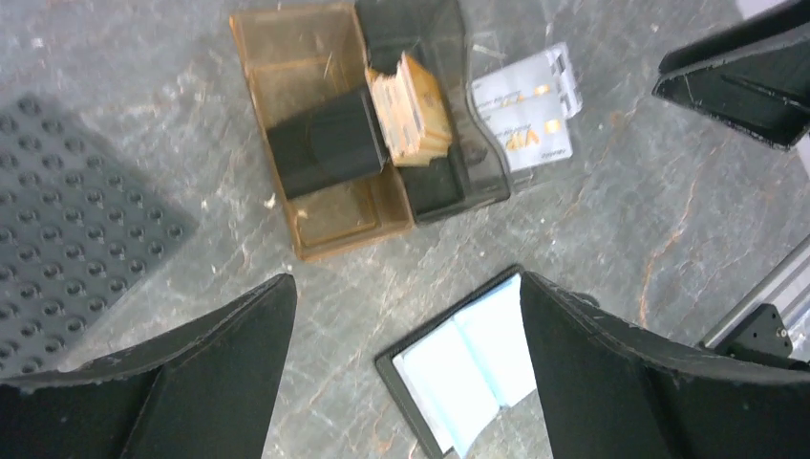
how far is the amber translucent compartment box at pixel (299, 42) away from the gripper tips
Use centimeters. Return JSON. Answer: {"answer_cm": 23.7}
